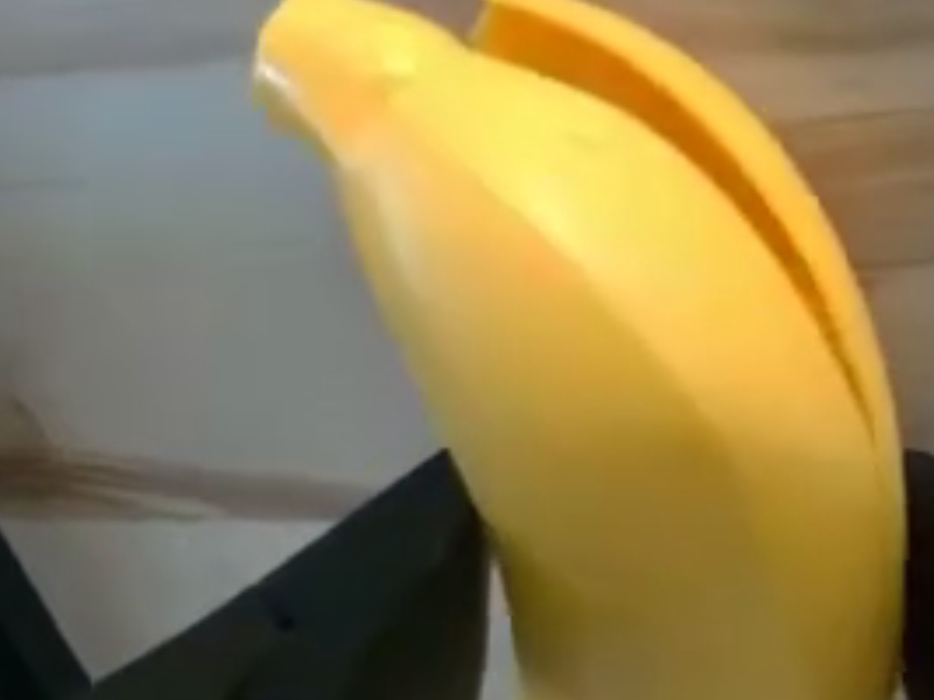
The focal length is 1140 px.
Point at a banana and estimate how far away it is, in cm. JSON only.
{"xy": [620, 306], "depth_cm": 7.7}
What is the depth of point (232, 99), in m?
0.105
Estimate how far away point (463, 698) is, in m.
0.091
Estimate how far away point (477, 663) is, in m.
0.097
